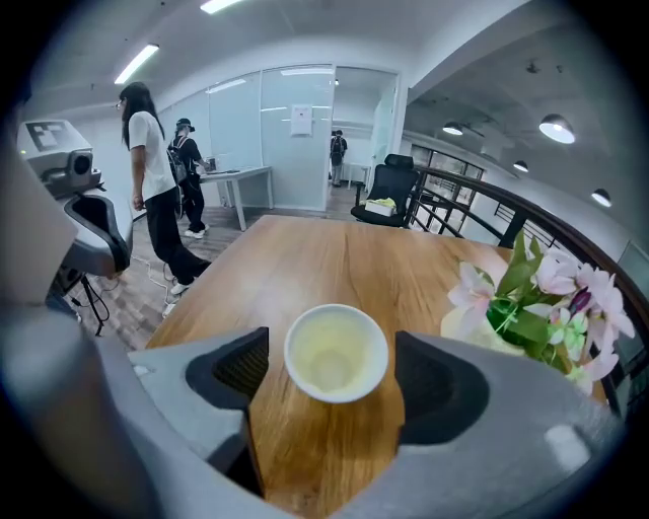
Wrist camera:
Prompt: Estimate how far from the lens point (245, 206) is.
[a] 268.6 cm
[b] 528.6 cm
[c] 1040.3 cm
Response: a

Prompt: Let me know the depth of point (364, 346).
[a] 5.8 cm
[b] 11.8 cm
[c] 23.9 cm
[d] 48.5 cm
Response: b

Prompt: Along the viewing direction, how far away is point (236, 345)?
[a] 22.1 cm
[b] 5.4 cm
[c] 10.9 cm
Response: b

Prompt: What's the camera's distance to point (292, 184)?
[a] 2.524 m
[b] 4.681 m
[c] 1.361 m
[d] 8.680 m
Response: a

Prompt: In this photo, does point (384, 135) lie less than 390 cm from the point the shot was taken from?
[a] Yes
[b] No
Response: a

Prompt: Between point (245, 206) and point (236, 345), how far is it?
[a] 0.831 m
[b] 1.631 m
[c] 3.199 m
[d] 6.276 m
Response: c

